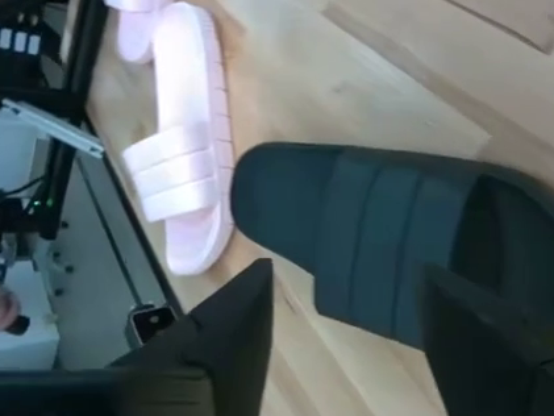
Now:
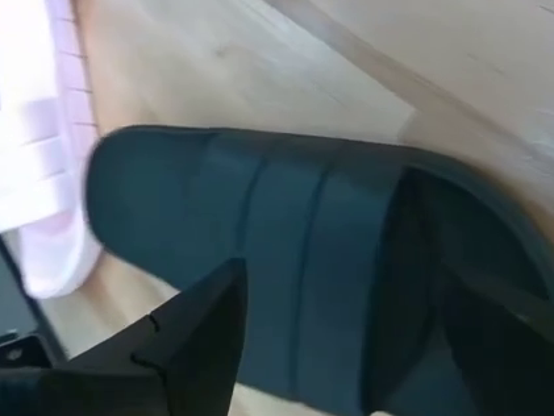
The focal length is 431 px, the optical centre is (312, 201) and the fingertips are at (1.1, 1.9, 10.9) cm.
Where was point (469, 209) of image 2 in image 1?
[528, 206]
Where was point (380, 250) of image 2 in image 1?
[457, 235]
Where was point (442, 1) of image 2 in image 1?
[513, 58]
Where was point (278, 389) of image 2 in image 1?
[383, 331]
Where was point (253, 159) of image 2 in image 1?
[370, 170]
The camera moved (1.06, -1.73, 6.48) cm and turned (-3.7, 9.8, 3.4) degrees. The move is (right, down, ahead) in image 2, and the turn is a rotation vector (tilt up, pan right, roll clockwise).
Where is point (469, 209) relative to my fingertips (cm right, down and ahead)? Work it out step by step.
In image 1: (528, 206)
Lens distortion: small
Corrected for the turn = (528, 206) rotated by (3.7, -9.8, -3.4) degrees = (442, 169)
Shift in y = 169 - 209 = -40 px
Pixels from centre = 169 - 201 = -32 px
Depth = (focal length · move down - pixels from centre · move ahead) / shift = (431 · (-1.73) - (-32) · 6.48) / (-40) = (-745.63 - (-207.36)) / (-40) = -538.27 / (-40) = 13.5 cm
Right of the camera = (x - centre x) · depth / focal length = (469 - 312) · 13.5 / 431 = 4.9 cm
Down from the camera = (y - centre y) · depth / focal length = (209 - 201) · 13.5 / 431 = 0.3 cm
From the fingertips = (right, down, depth) - fingertips = (4.9, 0.3, 13.5) - (1.1, 1.9, 10.9) = (3.8, -1.6, 2.6) cm
Would closing now pinch that exact spot? no
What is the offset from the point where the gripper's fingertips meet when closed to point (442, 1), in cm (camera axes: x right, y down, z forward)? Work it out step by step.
In image 1: (513, 58)
Lens distortion: small
Corrected for the turn = (513, 58) rotated by (3.7, -9.8, -3.4) degrees = (424, 27)
Shift in y = 27 - 1 = 26 px
Pixels from centre = 27 - 201 = -174 px
Depth = (focal length · move down - pixels from centre · move ahead) / shift = (431 · (-1.73) - (-174) · 6.48) / 26 = (-745.63 - (-1127.52)) / 26 = 381.89 / 26 = 14.7 cm
Right of the camera = (x - centre x) · depth / focal length = (442 - 312) · 14.7 / 431 = 4.4 cm
Down from the camera = (y - centre y) · depth / focal length = (1 - 201) · 14.7 / 431 = -6.8 cm
From the fingertips = (right, down, depth) - fingertips = (4.4, -6.8, 14.7) - (1.1, 1.9, 10.9) = (3.3, -8.7, 3.8) cm
Would closing now pinch that exact spot? no
